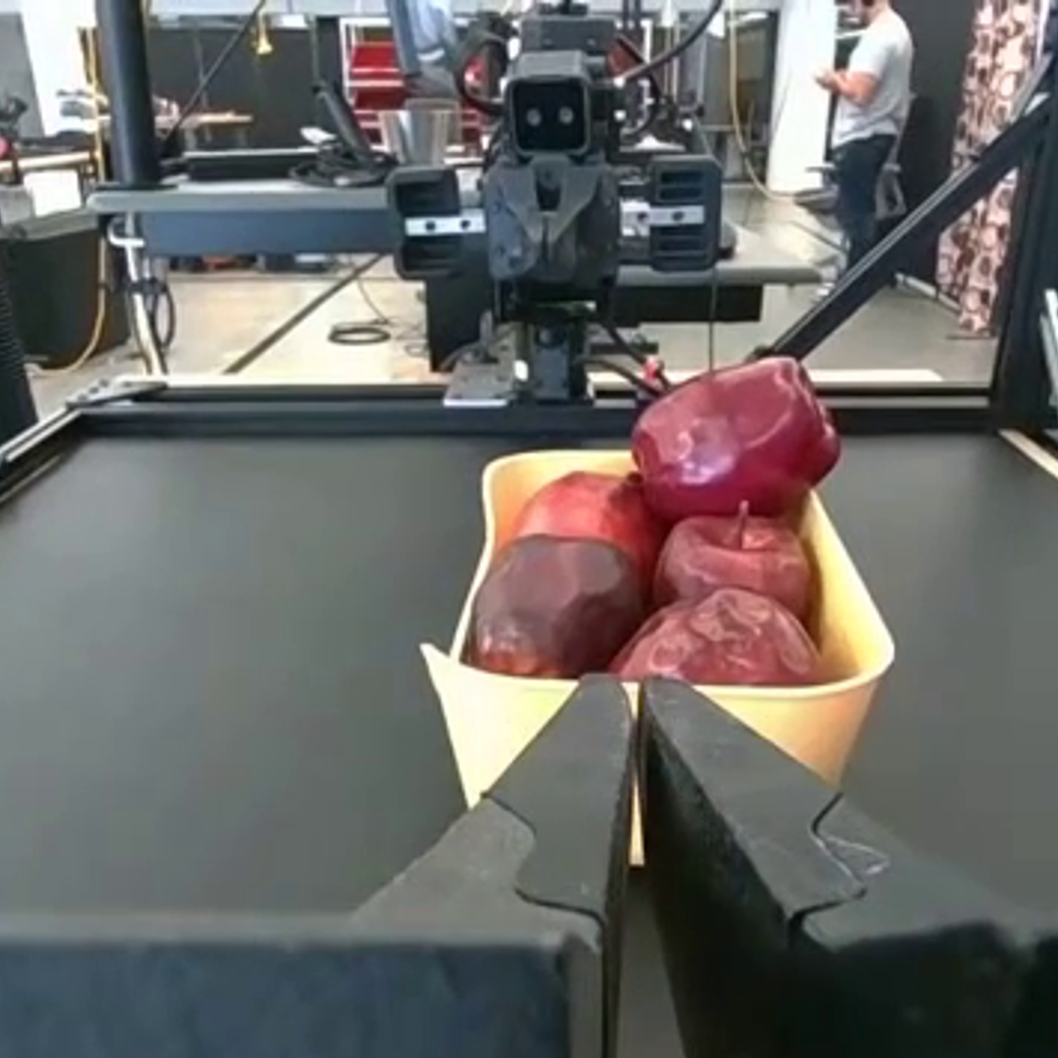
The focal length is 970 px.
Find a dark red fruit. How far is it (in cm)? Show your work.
Location: (725, 639)
Edges: (640, 634), (813, 641)
Apparent size = √((813 − 640)² + (641 − 634)²) = 173 px
Real size ≈ 5.5 cm
Depth = focal length × real size / apparent size = 970 × 5.5 / 173 = 30.8 cm
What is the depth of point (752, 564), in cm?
36.4
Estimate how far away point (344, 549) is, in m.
0.556
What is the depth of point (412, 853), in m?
0.334
